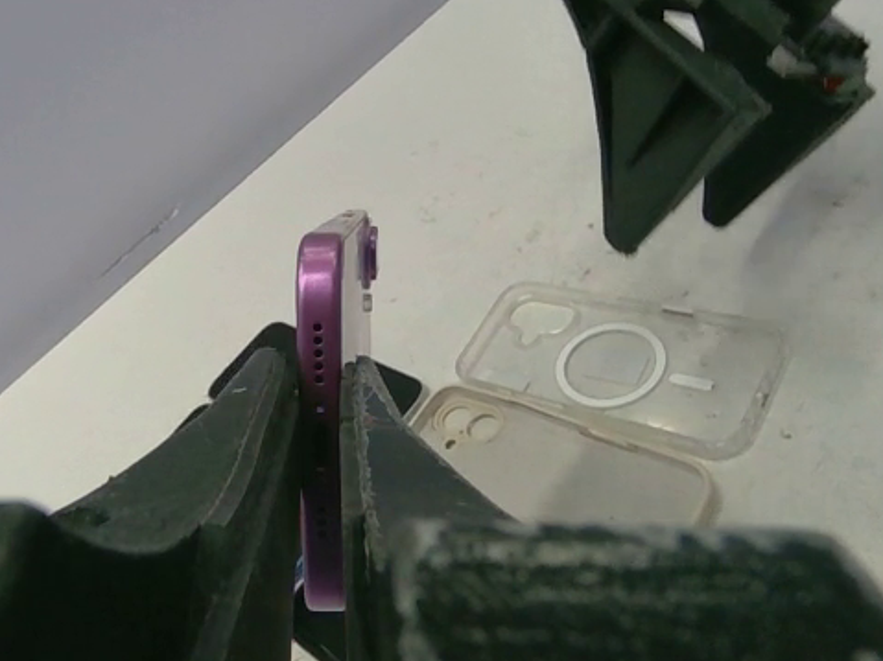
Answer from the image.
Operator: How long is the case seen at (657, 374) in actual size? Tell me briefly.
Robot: Around 6.2 inches long.
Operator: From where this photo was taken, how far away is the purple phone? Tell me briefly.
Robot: 5.0 inches, roughly.
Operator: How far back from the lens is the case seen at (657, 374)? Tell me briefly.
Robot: Depth: 15.2 inches.
